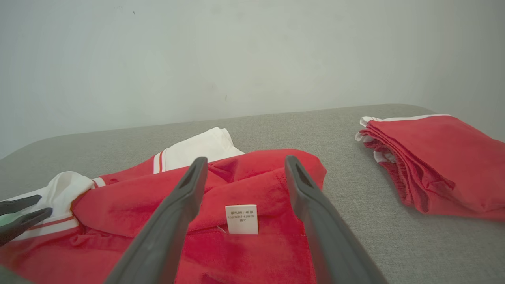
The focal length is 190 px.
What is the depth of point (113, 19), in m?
0.473
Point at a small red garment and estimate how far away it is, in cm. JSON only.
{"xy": [442, 160], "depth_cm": 18.7}
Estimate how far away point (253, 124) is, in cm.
39.8
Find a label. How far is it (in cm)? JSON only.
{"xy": [241, 213], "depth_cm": 16.4}
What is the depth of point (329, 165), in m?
0.263
